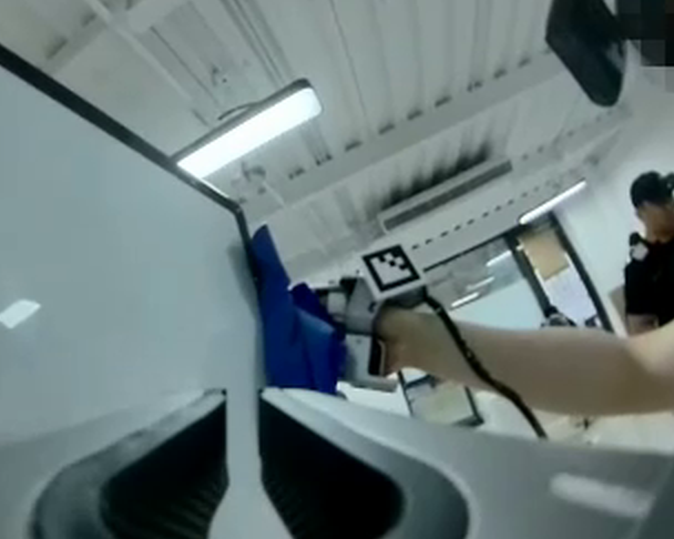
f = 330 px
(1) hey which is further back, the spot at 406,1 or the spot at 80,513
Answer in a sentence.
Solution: Comparing how far the spot at 406,1 and the spot at 80,513 are from the camera, the farther is the spot at 406,1.
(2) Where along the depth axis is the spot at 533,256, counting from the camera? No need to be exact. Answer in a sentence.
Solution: The photo places the spot at 533,256 at a depth of 15 feet.
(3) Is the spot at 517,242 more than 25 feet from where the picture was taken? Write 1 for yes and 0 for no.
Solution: 0
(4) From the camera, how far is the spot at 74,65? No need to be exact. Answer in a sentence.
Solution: The camera is separated from the spot at 74,65 by 3 feet.
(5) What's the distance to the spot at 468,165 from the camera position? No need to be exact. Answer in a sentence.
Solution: In this image, the depth of the spot at 468,165 is roughly 10 feet.
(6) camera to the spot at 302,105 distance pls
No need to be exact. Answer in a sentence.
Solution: The depth at the spot at 302,105 is 4 feet.
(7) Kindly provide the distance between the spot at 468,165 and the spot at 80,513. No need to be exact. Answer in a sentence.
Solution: The distance separating the spot at 468,165 and the spot at 80,513 is roughly 11 feet.
